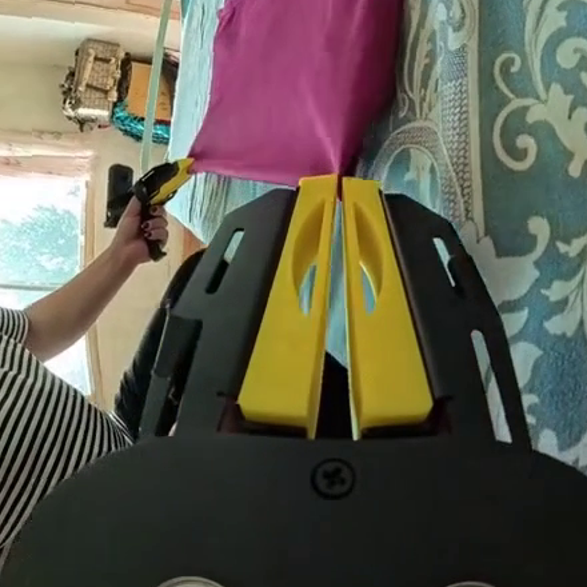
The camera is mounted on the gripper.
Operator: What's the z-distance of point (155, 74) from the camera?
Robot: Its depth is about 1.099 m.
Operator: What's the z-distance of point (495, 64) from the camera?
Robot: Its depth is about 0.113 m.
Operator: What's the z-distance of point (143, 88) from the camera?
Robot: Its depth is about 2.253 m.
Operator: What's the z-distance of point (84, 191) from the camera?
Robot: Its depth is about 2.962 m.
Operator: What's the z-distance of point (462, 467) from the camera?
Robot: Its depth is about 0.052 m.
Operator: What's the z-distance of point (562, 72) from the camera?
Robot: Its depth is about 0.091 m.
